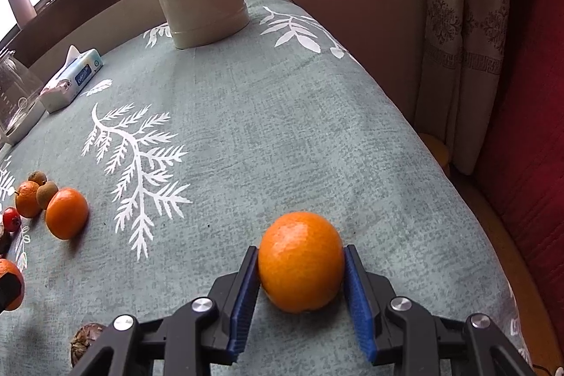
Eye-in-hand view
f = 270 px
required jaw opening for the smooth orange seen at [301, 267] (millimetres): 35
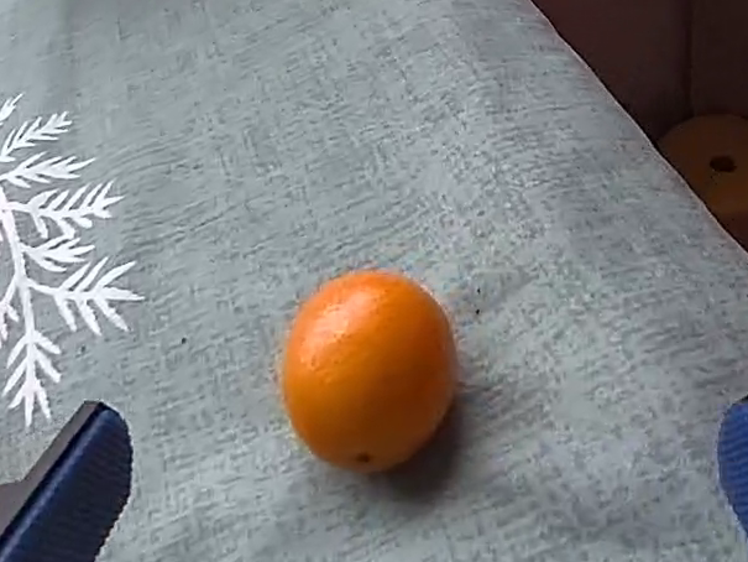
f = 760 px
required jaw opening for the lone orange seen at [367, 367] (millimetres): 37
